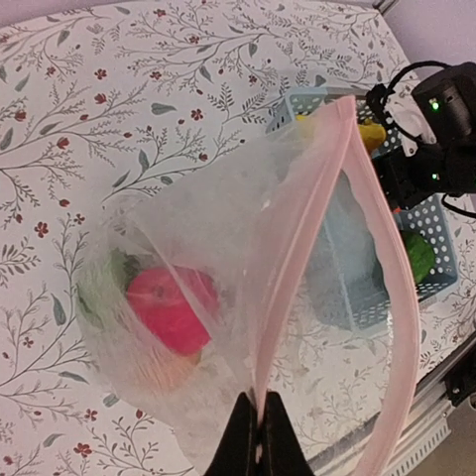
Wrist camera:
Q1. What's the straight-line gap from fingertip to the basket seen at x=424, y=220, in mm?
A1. 441 millimeters

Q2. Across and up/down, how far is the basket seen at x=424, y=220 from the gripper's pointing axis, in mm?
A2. 243 millimeters to the right; 91 millimeters down

